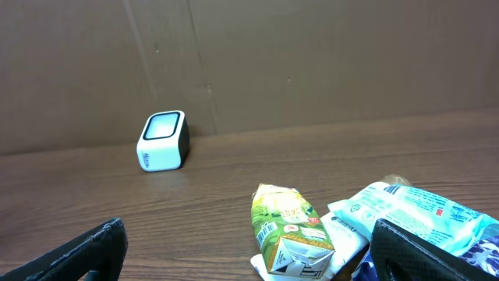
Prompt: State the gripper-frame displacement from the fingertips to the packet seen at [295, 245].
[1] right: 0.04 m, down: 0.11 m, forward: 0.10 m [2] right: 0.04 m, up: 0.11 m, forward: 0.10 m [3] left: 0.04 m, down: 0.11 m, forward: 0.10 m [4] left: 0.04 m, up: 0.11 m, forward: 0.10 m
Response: [1]

